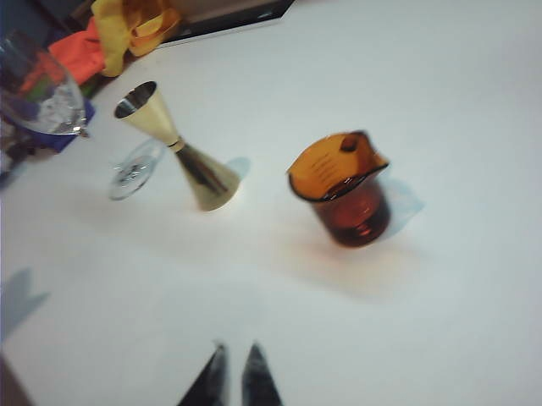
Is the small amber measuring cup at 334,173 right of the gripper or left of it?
Easy: right.
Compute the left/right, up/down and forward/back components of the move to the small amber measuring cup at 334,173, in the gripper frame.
It's 49 mm right, 52 mm down and 197 mm forward in the gripper's frame.
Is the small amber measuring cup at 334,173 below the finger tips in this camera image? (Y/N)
N.
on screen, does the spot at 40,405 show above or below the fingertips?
The spot at 40,405 appears below the fingertips in the photo.
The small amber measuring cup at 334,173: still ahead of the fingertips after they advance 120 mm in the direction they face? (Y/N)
Y
